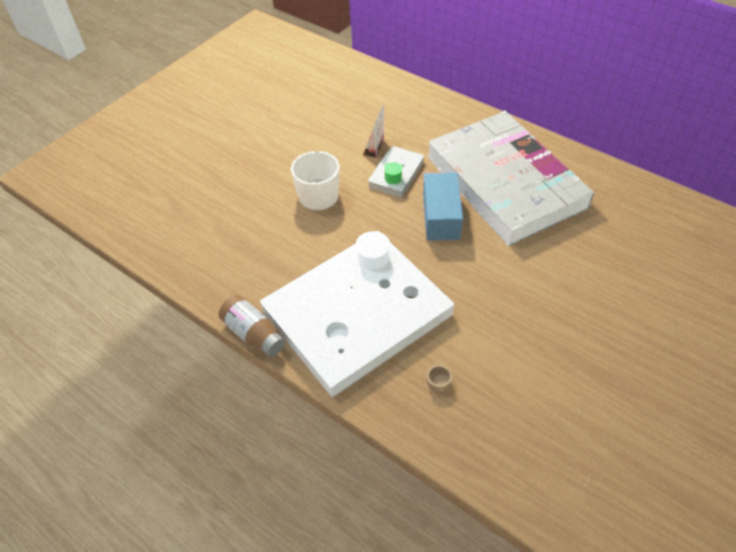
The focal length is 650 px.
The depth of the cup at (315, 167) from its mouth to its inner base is 0.058 m.
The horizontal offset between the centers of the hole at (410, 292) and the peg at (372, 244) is 0.086 m.
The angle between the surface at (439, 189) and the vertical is 90°.
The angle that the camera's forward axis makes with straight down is 38°.
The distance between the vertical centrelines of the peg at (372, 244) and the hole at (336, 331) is 0.141 m.
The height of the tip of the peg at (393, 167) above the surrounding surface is 0.023 m.
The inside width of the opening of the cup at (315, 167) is 0.073 m.
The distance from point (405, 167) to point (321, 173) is 0.143 m.
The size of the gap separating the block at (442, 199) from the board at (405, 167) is 0.029 m.
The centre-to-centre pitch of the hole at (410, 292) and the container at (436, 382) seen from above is 0.135 m.
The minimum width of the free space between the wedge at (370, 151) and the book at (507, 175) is 0.087 m.
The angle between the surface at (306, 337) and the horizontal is 0°.
